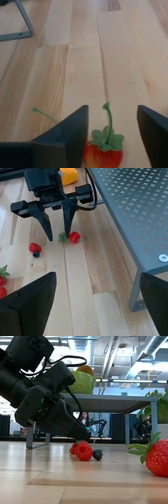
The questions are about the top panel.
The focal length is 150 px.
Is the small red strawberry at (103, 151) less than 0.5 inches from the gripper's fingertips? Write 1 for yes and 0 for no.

0

